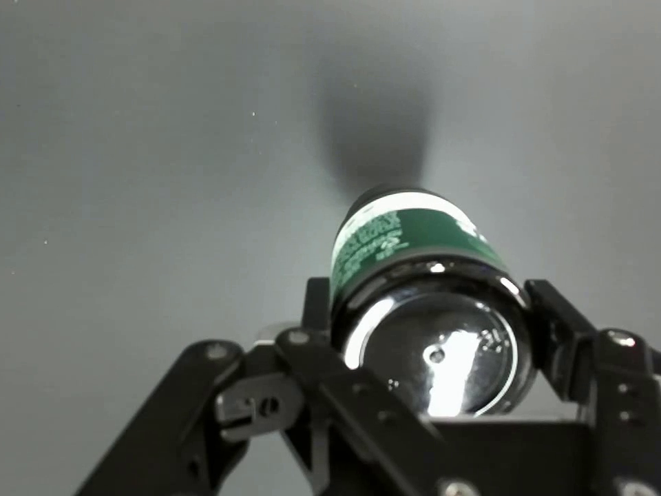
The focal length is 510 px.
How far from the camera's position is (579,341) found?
0.415ft

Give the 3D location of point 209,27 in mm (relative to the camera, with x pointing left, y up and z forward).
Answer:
(67, 122, 281)

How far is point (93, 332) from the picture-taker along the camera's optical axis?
1.143ft

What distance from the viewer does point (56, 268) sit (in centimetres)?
33.3

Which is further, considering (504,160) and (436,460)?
(504,160)

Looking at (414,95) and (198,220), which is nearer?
(414,95)

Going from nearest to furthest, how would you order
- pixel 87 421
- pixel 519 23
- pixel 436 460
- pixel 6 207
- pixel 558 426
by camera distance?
pixel 436 460
pixel 558 426
pixel 519 23
pixel 6 207
pixel 87 421

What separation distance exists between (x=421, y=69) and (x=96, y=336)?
275mm

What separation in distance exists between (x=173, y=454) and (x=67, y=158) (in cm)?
27.5

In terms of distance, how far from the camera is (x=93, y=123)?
30.1 centimetres

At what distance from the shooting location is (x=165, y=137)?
0.990 ft

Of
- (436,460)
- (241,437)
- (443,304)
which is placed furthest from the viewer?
(443,304)

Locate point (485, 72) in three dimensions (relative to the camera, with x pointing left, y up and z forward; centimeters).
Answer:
(-8.7, 9.9, 28.3)

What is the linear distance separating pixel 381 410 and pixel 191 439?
0.03 meters

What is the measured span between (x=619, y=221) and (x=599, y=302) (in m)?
0.06

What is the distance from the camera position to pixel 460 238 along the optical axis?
0.16 m

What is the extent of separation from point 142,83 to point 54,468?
0.30 m

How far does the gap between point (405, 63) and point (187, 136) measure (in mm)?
133

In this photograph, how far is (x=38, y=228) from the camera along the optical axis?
1.063ft

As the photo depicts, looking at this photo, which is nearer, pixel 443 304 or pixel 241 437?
pixel 241 437

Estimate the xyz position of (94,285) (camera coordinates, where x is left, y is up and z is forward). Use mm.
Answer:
(156, -25, 337)

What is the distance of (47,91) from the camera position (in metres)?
0.29

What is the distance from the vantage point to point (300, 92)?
29.0 cm
